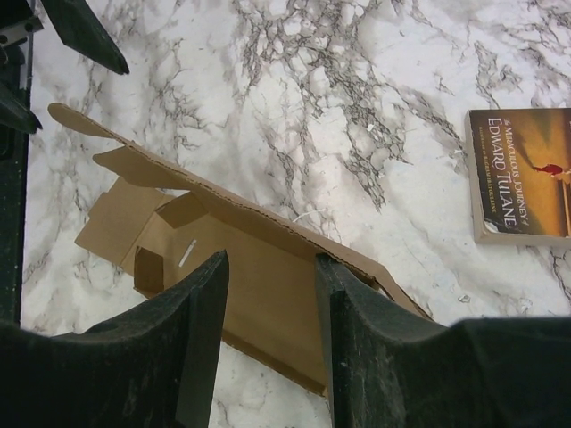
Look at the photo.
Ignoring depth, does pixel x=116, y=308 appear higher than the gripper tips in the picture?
no
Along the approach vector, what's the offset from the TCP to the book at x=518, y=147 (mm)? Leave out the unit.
157
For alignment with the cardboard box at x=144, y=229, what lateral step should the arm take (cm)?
13.7 left
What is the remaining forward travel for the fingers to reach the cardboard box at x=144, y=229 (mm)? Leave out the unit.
138
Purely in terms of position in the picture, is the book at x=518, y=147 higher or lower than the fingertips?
higher
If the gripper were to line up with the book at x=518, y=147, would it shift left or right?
right
